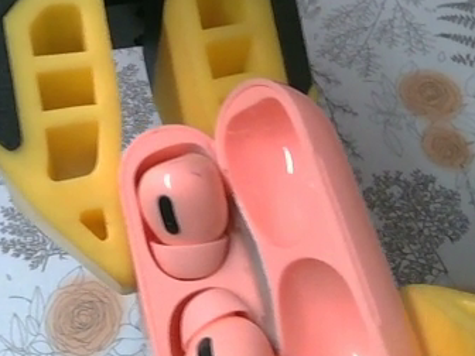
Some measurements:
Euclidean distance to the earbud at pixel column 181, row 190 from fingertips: 2.2 centimetres.
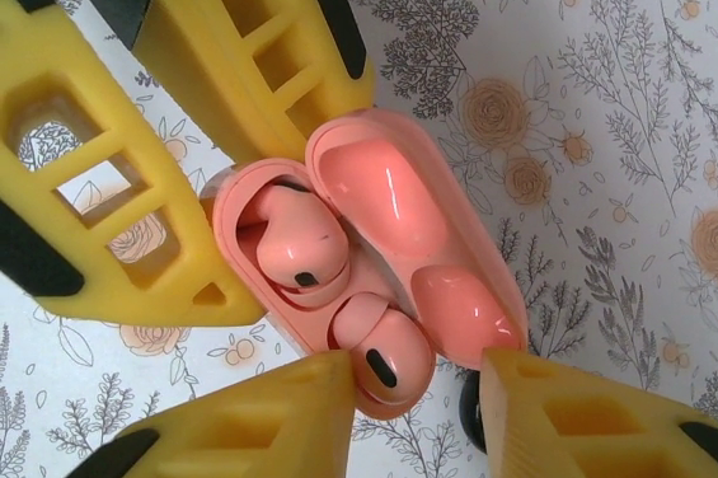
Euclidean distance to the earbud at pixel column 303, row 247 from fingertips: 3.5 centimetres.
